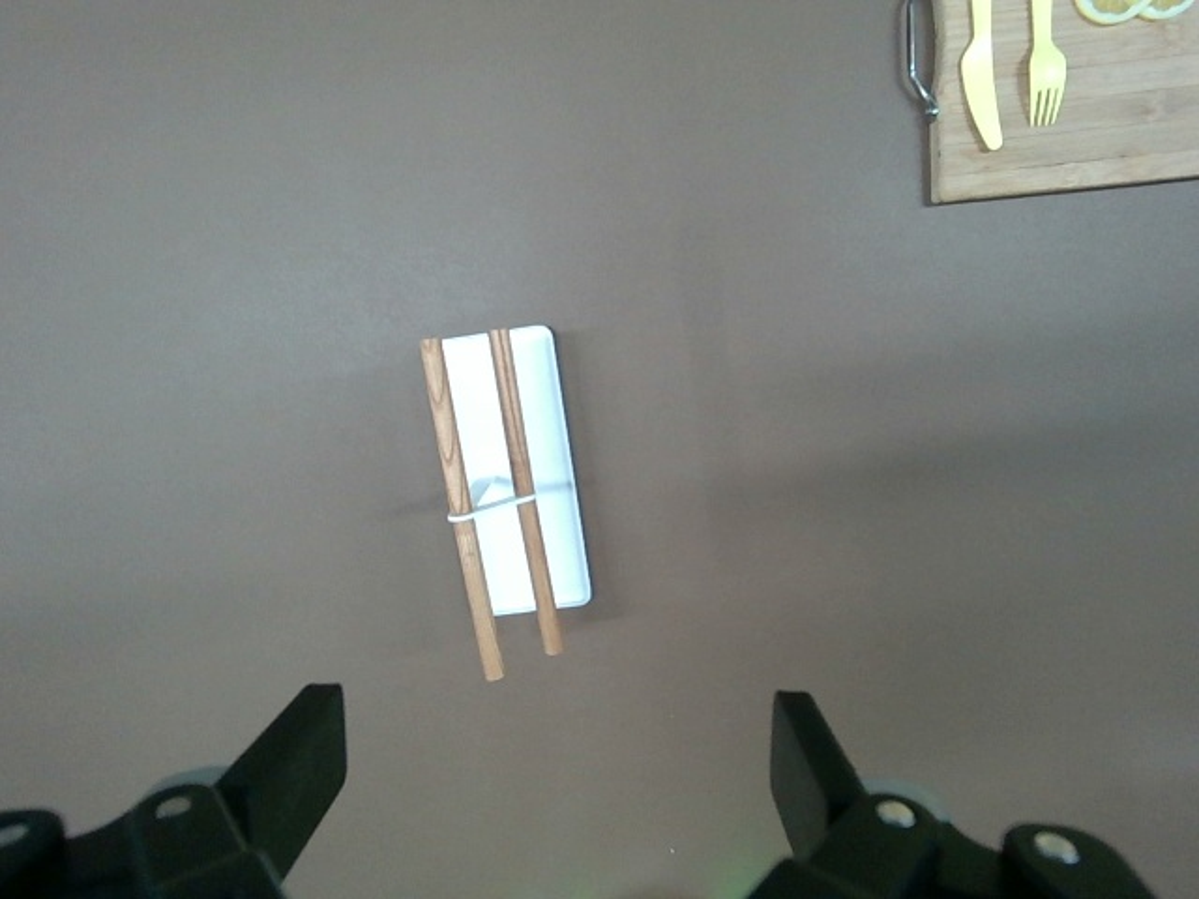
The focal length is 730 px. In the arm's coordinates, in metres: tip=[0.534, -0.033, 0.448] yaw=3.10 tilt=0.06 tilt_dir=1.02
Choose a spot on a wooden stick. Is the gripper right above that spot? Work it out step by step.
Wooden stick: at (431, 347)
Where the gripper would land: (609, 456)
Offset right in the picture ~ -0.110 m
Offset up in the picture ~ 0.092 m
Picture right, in the arm's axes = (cos(yaw), sin(yaw)) = (cos(3.10), sin(3.10)) = (-0.999, 0.042)
Picture up, in the arm's axes = (-sin(yaw), cos(yaw)) = (-0.042, -0.999)
Move = offset right * picture right + offset up * picture up = -0.110 * (-0.999, 0.042) + 0.092 * (-0.042, -0.999) = (0.106, -0.097) m
New position = tip + move = (0.534, -0.033) + (0.106, -0.097) = (0.640, -0.130) m
Distance to move = sqrt(0.106**2 + (-0.097)**2) = 0.144 m
Lined up (within 0.02 m)? 0.144 >= 0.02, so no
